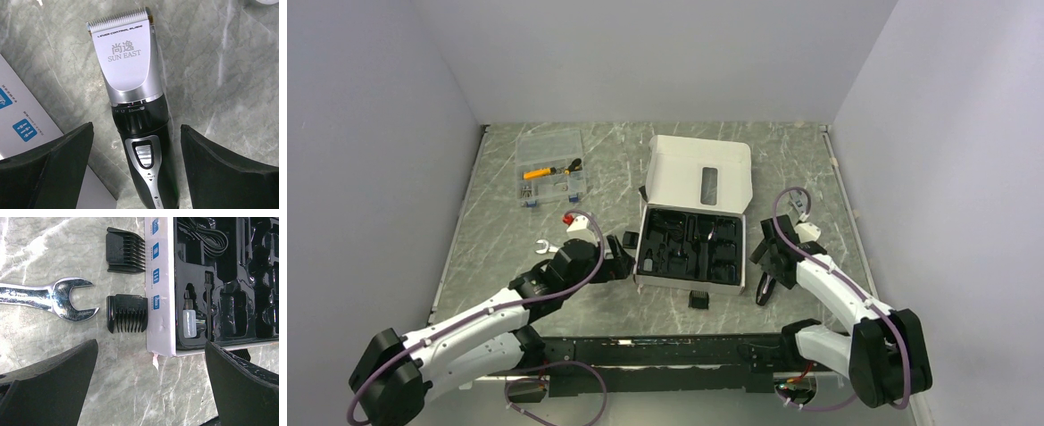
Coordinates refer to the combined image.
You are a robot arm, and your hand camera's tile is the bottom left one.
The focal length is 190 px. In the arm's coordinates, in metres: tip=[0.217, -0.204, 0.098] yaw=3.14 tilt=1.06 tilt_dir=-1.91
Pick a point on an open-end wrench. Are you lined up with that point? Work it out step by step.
Open-end wrench: at (39, 297)
Spot straight below the gripper: (116, 341)
Offset right in the picture ≈ -0.080 m
Offset up in the picture ≈ 0.043 m
Picture right, in the arm's axes = (cos(yaw), sin(yaw)) = (cos(3.14), sin(3.14)) = (-1.000, 0.002)
Picture up, in the arm's axes = (-sin(yaw), cos(yaw)) = (-0.002, -1.000)
Move = offset right × picture right + offset up × picture up = -0.080 × (-1.000, 0.002) + 0.043 × (-0.002, -1.000) = (0.080, -0.043) m
Target = tip + move = (0.217, -0.204) + (0.080, -0.043) = (0.297, -0.247) m
Length of the move = √(0.080² + (-0.043)²) = 0.091 m
Lined up (within 0.02 m)? 0.091 ≥ 0.02, so no
